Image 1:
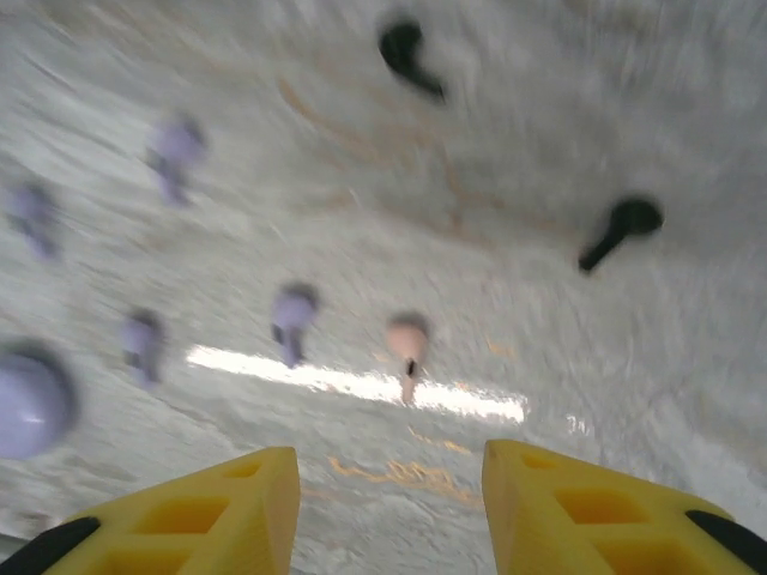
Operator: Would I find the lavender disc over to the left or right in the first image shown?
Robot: Left.
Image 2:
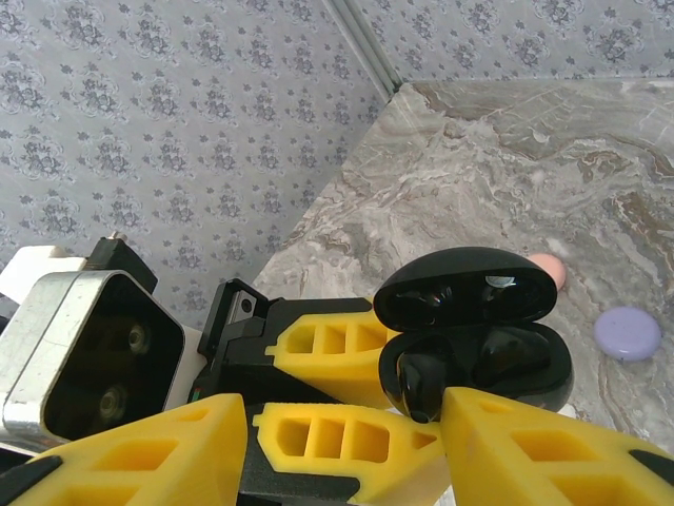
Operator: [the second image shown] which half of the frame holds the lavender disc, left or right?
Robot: Right.
